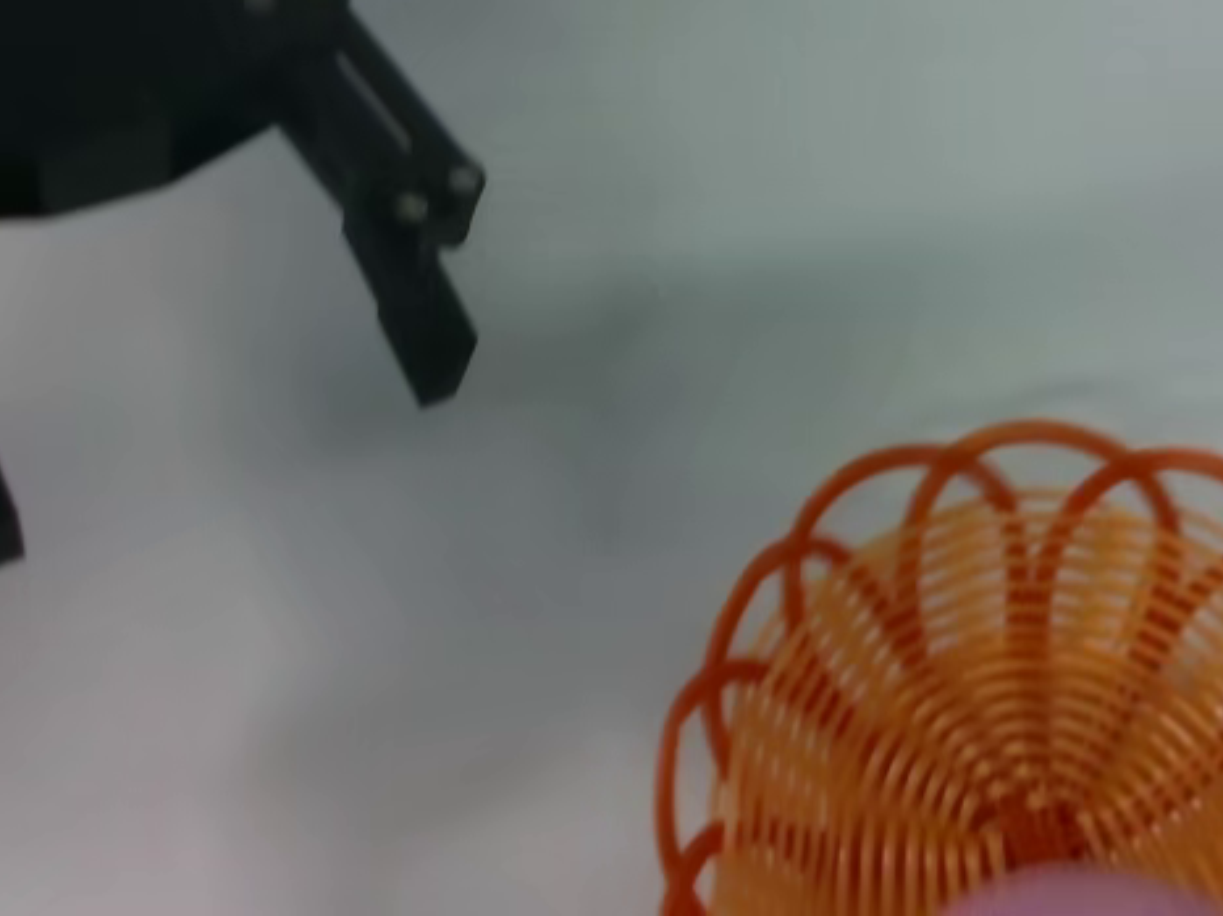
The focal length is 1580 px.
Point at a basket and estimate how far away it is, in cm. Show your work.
Pixel: (1037, 678)
Endpoints: (1112, 439), (1112, 864)
Span in the image = 864 - 439 = 425 px
Physical span ≈ 6.9 cm
Depth = focal length × physical span / span in the image = 1580 × 6.9 / 425 = 25.7 cm
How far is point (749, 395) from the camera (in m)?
0.331
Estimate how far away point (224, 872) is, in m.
0.276
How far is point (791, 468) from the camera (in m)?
0.319
